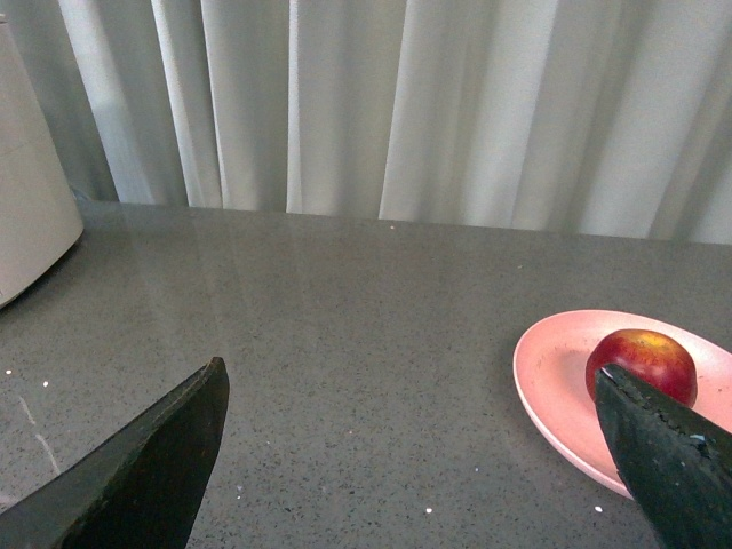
**Question:** What forward distance along the approach axis separates the fingertips from the apple? Reply in plain English.
**Answer:** The approach depth from the fingertips to the apple is about 20.6 centimetres.

**Question:** The apple — left of the gripper or not? Reply YES or NO.
**Answer:** NO

